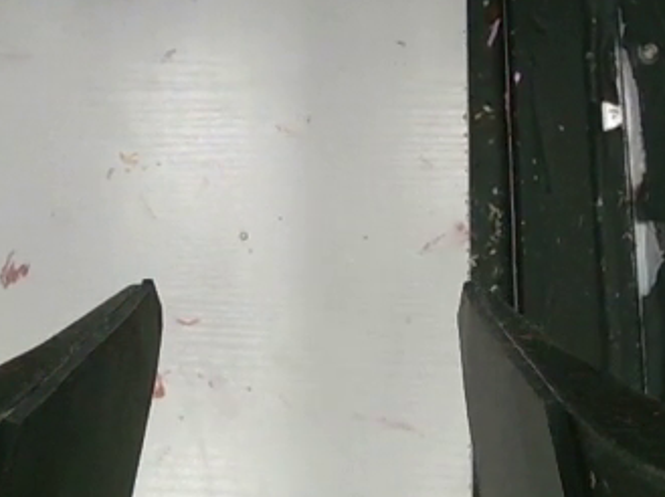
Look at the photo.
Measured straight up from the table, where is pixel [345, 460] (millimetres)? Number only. 0
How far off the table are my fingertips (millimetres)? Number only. 256
